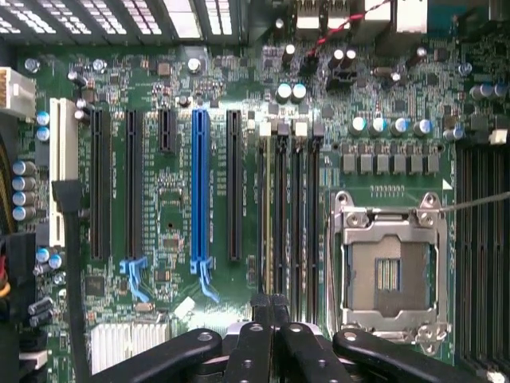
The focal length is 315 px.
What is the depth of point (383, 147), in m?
0.196
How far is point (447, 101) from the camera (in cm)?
19.7
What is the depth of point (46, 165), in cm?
19.0
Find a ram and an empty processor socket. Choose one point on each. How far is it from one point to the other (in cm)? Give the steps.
Ram: pixel (269, 216), depth ≈ 19.3 cm
Empty processor socket: pixel (388, 272), depth ≈ 19.4 cm
Gap across the image ≈ 8.2 cm
Depth gap = 19.4 - 19.3 = 0.1 cm
Total distance = √(gap across the image² + depth gap²) = √(8.2² + 0.1²) = 8.2 cm
